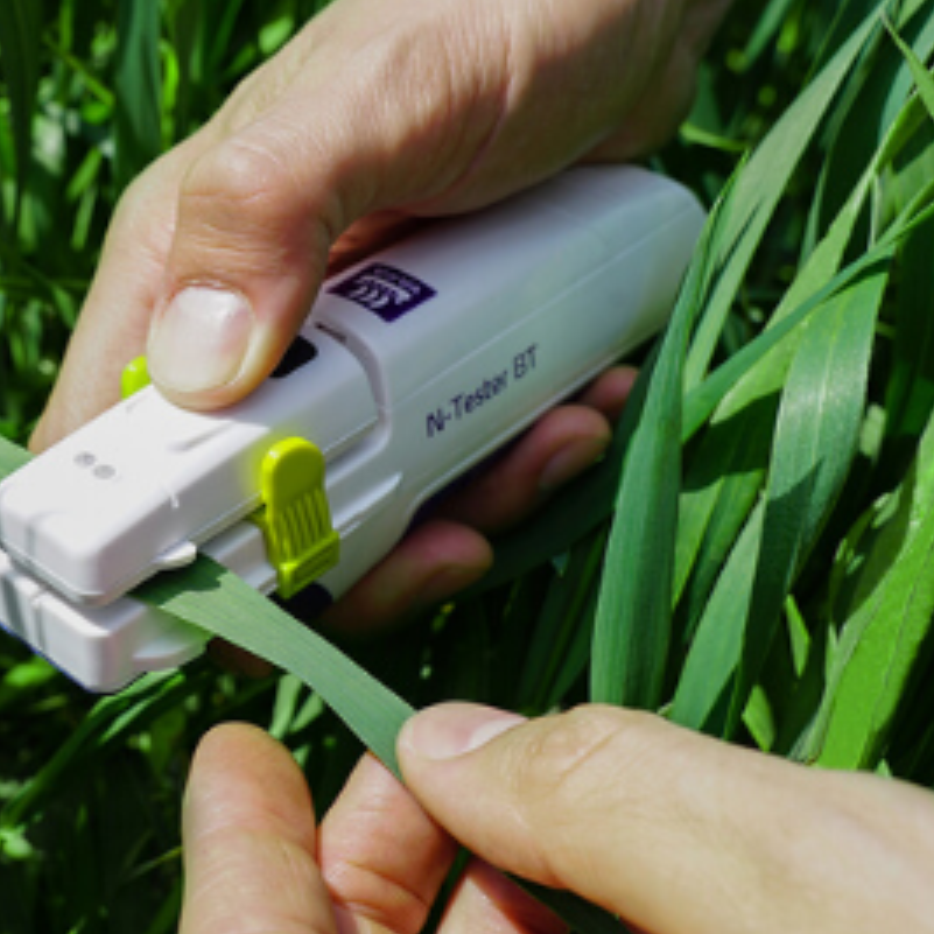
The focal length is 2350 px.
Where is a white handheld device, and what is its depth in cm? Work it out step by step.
Pixel: (337, 421)
Endpoints: (1, 624), (694, 204)
Size in the image = sqrt((694 - 1)^2 + (624 - 204)^2) = 810 px
Actual size: about 16.7 cm
Distance from the camera = focal length * actual size / size in the image = 2350 * 16.7 / 810 = 48.5 cm
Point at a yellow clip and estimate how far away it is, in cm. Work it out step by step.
Pixel: (295, 515)
Endpoints: (288, 439), (302, 589)
Size in the image = sqrt((302 - 288)^2 + (589 - 439)^2) = 151 px
Actual size: about 3.0 cm
Distance from the camera = focal length * actual size / size in the image = 2350 * 3.0 / 151 = 46.7 cm
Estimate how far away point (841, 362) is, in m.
0.45
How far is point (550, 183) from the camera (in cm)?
55.9
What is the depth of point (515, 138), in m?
0.54
